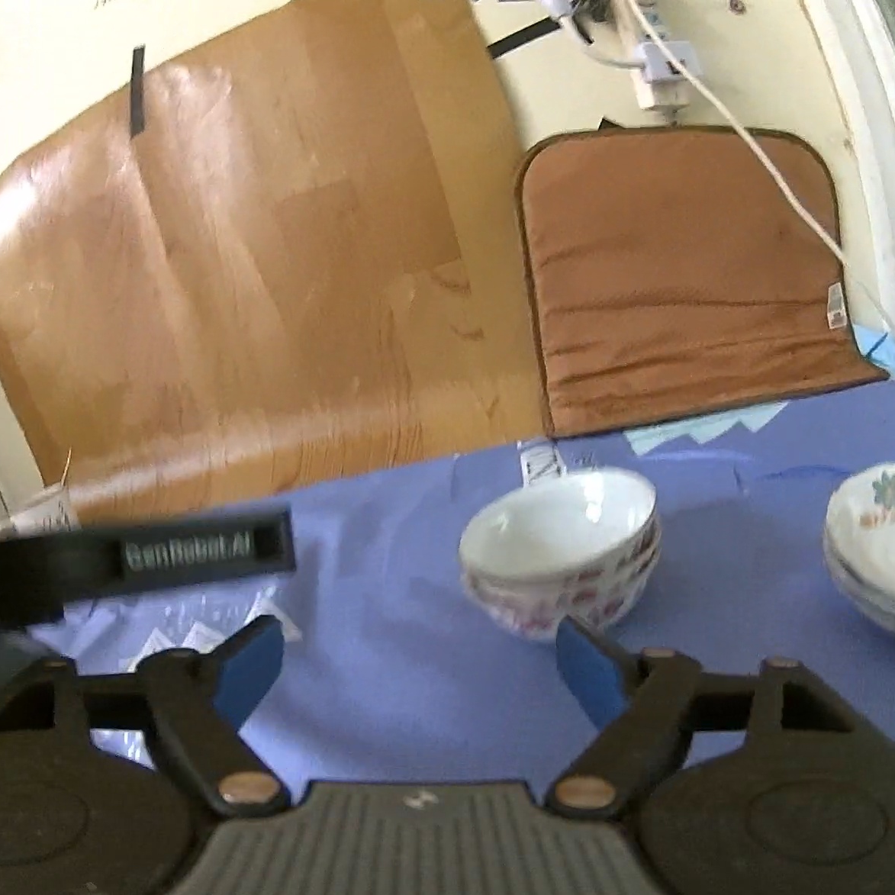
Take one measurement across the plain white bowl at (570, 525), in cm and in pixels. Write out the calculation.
Actual size ≈ 8.9 cm
Edges: (459, 545), (654, 511)
Size in the image = √((654 - 459)² + (545 - 511)²) = 198 px
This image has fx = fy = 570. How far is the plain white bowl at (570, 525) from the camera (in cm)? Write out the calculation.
Distance = focal length · actual size / size in the image = 570 · 8.9 / 198 = 25.6 cm
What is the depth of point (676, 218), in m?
0.487
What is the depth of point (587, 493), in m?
0.272
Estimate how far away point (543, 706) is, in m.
0.219
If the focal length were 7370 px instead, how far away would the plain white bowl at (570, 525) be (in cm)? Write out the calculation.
Distance = focal length · actual size / size in the image = 7370 · 8.9 / 198 = 331.3 cm
